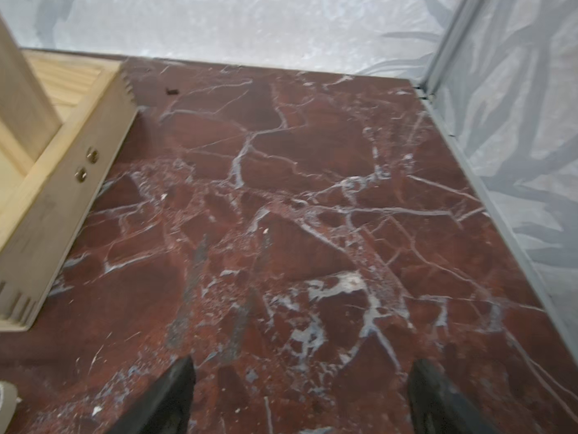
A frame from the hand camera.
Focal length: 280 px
Query: Need depth of the surface at (13, 47) from the camera. (Unit: mm)
Result: 183 millimeters
Query: Check whether the surface at (419, 33) lies at a greater depth than the surface at (75, 167). Yes or no?
Result: Yes
Query: Find the real distance, not the image one, between the surface at (419, 33) and the surface at (75, 167). (Unit: mm)
Result: 497 millimeters
Query: Which has the larger distance to the camera, the surface at (78, 171) or the surface at (337, 178)?
Result: The surface at (337, 178)
Query: how far away is the surface at (299, 59) from the camera in this shot
(Unit: mm)
Result: 454 millimeters
